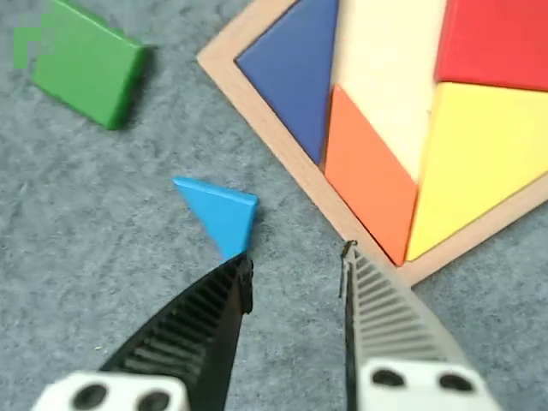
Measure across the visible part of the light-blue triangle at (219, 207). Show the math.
Actual span ≈ 2.1 cm
Edges: (200, 220), (243, 192)
Span in pixels = √((243 − 200)² + (220 − 192)²) = 51 px
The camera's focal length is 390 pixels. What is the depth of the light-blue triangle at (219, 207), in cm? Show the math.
Depth = focal length × actual span / span in pixels = 390 × 2.1 / 51 = 16.1 cm
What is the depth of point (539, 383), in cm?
17.9
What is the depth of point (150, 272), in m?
0.180
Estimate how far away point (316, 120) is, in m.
0.143
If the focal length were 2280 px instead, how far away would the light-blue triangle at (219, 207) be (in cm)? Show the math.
Depth = focal length × actual span / span in pixels = 2280 × 2.1 / 51 = 93.9 cm
